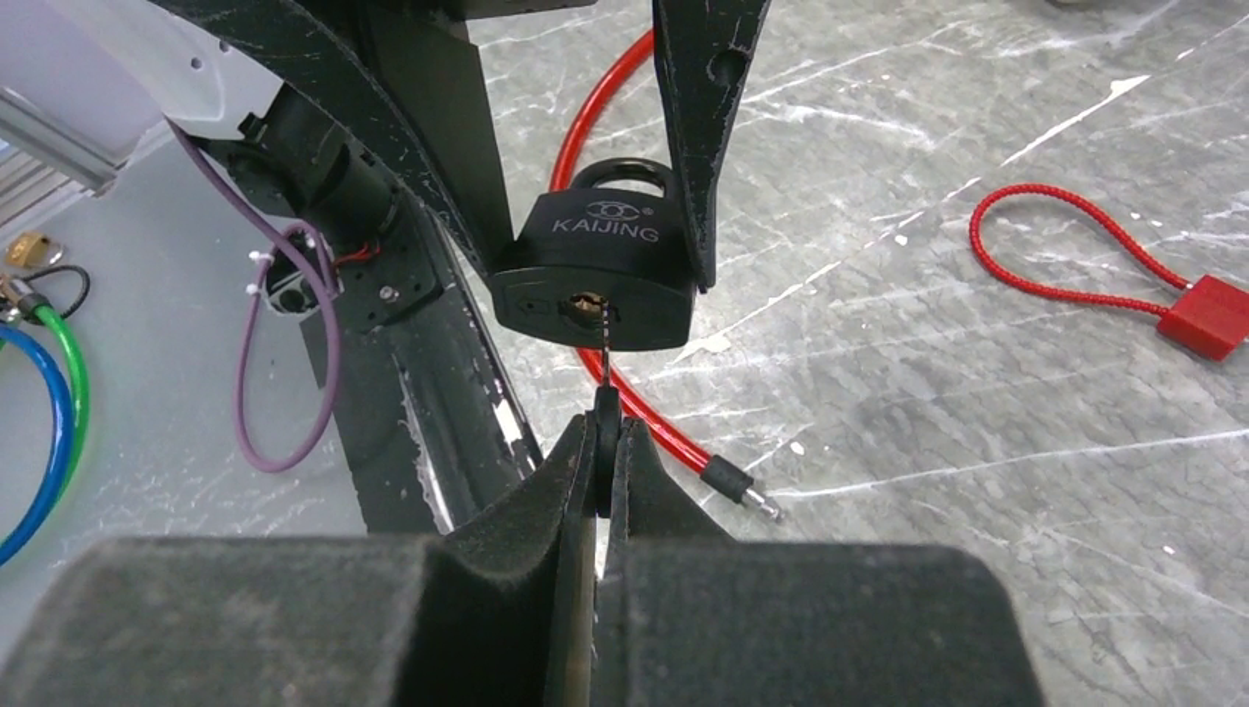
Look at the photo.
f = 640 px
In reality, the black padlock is 5 centimetres wide.
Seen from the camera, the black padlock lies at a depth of 17 centimetres.
